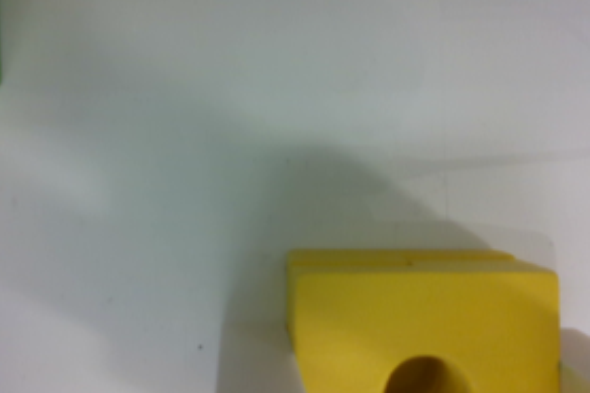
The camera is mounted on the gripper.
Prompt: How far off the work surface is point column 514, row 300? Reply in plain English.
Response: Its height is 0.034 m.

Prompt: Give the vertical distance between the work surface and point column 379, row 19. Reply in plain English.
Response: It's 0.000 m up.

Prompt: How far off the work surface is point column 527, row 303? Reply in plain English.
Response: It's 0.034 m up.

